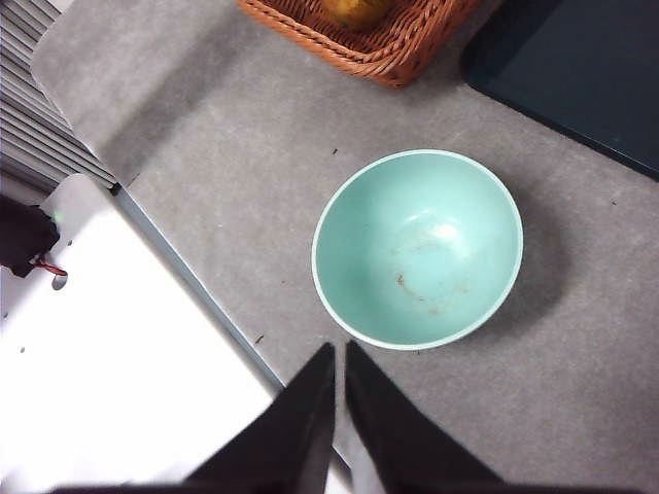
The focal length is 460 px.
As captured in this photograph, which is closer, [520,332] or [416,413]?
[416,413]

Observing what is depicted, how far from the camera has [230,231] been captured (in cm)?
38.5

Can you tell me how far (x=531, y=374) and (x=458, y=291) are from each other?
0.205 ft

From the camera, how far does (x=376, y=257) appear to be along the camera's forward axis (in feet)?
1.038

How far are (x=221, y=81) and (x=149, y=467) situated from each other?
34.2 centimetres

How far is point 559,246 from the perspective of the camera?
284 mm

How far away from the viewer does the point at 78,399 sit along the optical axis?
1.249ft

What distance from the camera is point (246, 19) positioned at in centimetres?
47.1

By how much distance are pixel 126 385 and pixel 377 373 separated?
32.9 centimetres

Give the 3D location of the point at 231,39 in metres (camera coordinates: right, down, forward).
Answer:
(-0.107, -0.208, 0.470)

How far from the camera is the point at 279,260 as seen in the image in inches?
14.06

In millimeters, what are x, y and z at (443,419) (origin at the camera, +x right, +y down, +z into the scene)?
(62, 103, 275)

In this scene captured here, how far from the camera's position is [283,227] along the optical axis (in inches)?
14.42

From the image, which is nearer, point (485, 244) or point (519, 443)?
point (519, 443)

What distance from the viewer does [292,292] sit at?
0.343 m

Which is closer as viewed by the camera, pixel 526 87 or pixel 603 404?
pixel 603 404

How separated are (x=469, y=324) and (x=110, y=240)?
337 millimetres

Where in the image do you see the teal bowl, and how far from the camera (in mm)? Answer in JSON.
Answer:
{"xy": [416, 247], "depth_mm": 316}
